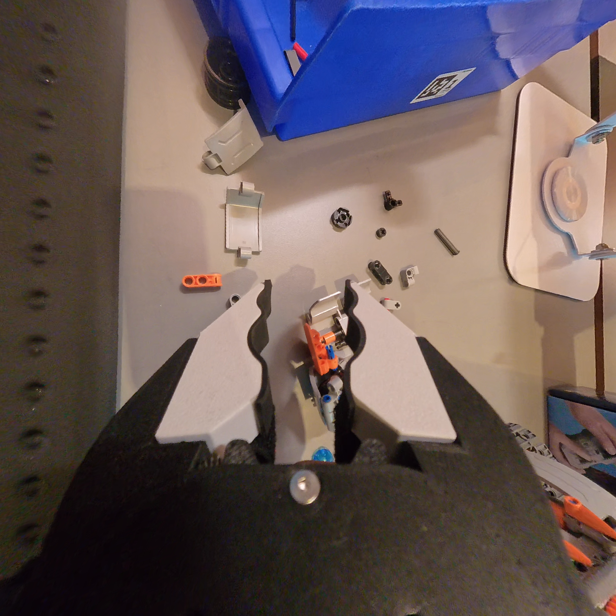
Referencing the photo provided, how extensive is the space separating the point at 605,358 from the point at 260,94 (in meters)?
0.483

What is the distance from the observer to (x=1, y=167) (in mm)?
119

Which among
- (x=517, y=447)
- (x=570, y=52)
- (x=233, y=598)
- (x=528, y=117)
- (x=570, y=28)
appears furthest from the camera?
(x=570, y=52)

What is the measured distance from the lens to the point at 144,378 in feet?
0.521

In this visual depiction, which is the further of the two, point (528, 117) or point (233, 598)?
point (528, 117)

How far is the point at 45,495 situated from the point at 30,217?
0.133 metres

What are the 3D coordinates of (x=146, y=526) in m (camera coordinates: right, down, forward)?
(-0.027, 0.037, 0.044)

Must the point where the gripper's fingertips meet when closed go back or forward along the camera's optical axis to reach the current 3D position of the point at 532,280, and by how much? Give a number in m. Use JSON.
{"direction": "forward", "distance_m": 0.127}

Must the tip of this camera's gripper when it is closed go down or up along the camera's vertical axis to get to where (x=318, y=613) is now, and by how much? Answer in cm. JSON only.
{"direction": "down", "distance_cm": 5.8}

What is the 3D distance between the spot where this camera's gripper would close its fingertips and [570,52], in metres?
0.467

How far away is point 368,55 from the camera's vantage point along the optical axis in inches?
5.01

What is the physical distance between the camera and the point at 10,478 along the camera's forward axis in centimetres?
12.0

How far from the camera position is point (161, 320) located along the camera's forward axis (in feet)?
0.533

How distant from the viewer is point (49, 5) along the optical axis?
0.419ft

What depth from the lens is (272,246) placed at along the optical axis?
0.188 metres

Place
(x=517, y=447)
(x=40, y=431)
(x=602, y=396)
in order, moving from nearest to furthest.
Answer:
(x=517, y=447) → (x=40, y=431) → (x=602, y=396)

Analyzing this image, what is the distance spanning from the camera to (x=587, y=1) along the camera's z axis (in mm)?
158

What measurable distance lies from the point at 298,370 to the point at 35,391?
5.57 inches

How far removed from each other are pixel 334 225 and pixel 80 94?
0.529 ft

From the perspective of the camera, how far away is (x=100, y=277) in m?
0.139

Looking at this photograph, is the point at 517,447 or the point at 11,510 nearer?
the point at 517,447

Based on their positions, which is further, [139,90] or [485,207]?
[485,207]

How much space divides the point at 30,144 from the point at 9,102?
0.064 feet

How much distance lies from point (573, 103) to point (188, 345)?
50.3 centimetres

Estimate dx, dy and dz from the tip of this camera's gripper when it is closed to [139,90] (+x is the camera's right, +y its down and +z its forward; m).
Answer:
(-0.105, -0.120, 0.008)

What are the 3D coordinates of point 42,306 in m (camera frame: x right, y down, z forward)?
(-0.129, -0.001, 0.126)

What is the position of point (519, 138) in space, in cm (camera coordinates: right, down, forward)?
(22.6, -18.1, 27.6)
